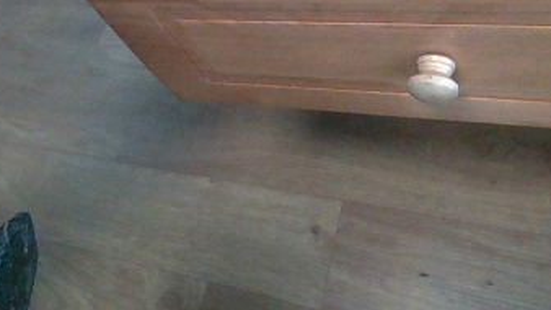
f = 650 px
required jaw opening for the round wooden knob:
20 mm
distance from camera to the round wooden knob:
311 mm
